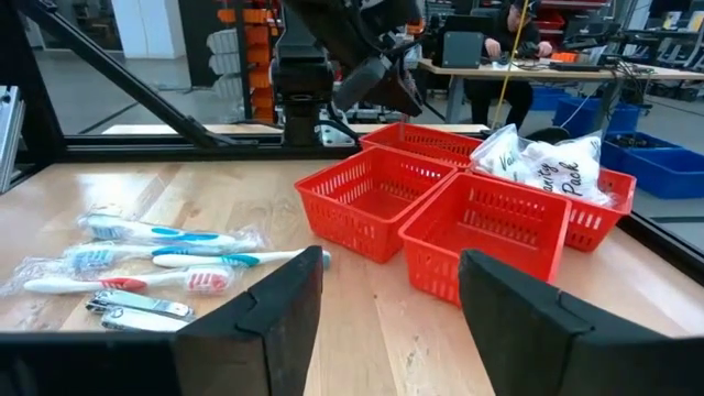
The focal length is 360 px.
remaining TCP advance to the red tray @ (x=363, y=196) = 32.2 cm
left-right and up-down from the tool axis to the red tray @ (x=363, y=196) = 0.1 cm right, 9.7 cm down
